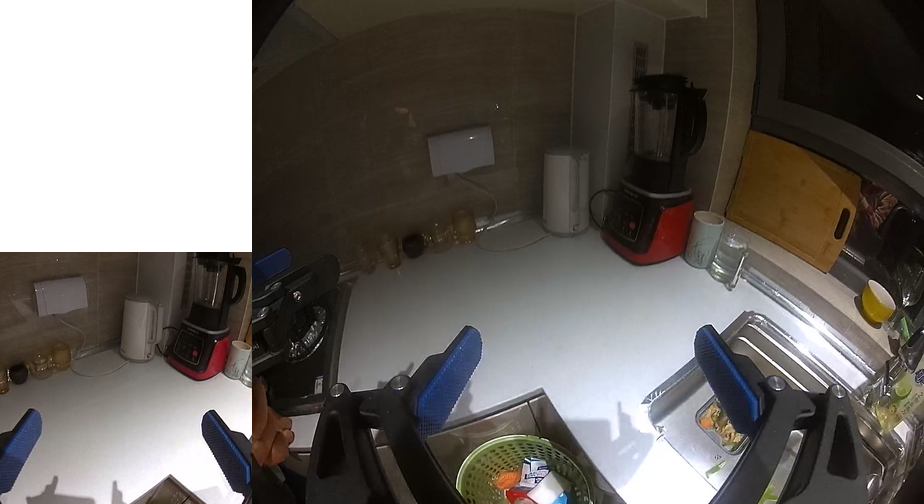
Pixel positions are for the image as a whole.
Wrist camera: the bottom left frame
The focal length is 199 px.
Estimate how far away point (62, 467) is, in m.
0.39
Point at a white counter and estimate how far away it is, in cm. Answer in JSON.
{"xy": [111, 439], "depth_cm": 47.5}
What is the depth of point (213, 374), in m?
0.72
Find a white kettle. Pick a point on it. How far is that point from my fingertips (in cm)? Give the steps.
Where the fingertips would meet: at (120, 410), depth ~ 13.1 cm
White kettle: at (139, 328), depth ~ 74.2 cm
Forward = object depth - fingertip depth = 74.2 - 13.1 = 61.1 cm
Right of the fingertips ~ 6.8 cm
Down from the fingertips ~ -14.9 cm
Total distance = sqrt(forward**2 + right**2 + down**2) = sqrt(61.1**2 + 6.8**2 + (-14.9)**2) = 63.3 cm
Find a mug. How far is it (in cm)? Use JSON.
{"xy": [237, 359], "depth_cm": 67.3}
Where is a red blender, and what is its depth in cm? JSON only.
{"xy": [205, 339], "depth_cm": 65.0}
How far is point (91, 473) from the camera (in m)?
0.38
